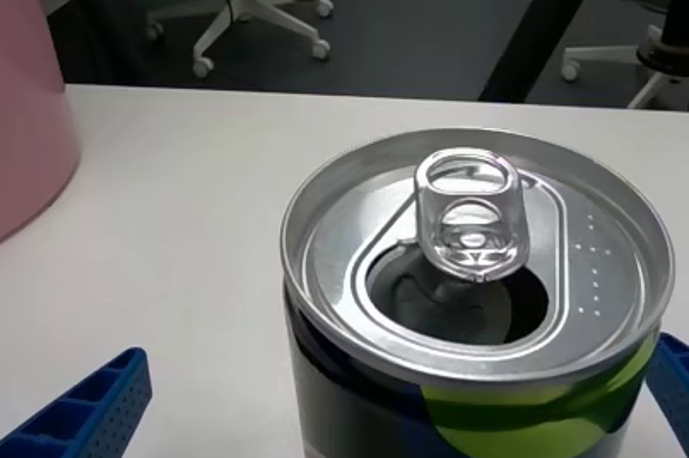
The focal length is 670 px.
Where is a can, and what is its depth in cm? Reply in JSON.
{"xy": [476, 417], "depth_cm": 7.3}
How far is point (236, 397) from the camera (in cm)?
19.0
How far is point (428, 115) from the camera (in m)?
0.32
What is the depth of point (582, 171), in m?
0.10
